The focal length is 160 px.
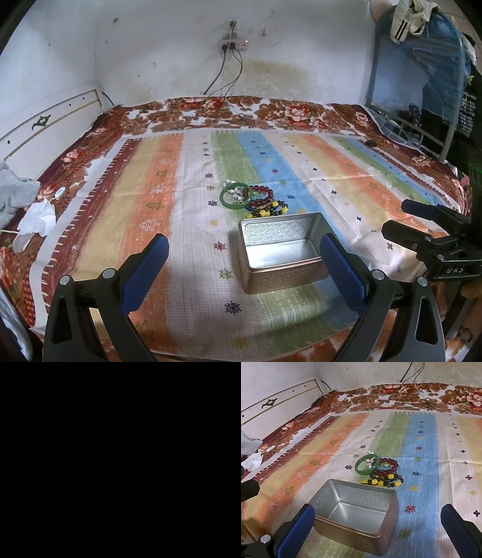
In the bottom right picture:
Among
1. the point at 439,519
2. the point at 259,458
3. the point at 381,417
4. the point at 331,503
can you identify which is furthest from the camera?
the point at 381,417

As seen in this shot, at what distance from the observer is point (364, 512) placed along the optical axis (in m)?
0.302

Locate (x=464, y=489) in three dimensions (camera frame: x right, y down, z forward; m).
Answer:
(0.229, 0.065, 0.288)

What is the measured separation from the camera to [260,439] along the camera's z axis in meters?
0.874

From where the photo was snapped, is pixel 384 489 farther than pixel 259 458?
No

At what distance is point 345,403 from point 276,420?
0.521 m

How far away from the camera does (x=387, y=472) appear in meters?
0.388

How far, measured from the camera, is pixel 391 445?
50.6 centimetres

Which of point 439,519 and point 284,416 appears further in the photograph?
point 284,416

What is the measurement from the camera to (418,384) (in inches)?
39.56

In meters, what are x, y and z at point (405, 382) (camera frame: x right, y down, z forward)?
(0.333, -0.612, 1.080)

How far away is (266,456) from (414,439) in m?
0.625

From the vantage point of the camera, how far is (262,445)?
0.742m

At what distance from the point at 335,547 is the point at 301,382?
4.432 feet

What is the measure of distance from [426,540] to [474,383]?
1.177m

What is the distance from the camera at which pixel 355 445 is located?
55.0 centimetres

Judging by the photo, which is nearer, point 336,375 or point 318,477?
point 318,477

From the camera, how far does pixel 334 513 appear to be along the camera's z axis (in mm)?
311

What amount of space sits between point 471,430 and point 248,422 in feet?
4.070

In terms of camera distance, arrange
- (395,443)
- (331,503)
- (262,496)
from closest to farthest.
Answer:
(331,503) → (262,496) → (395,443)

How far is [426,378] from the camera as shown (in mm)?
987

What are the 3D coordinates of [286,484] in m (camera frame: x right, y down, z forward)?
(-0.227, 0.071, 0.422)

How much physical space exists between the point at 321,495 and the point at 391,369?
45.35 inches
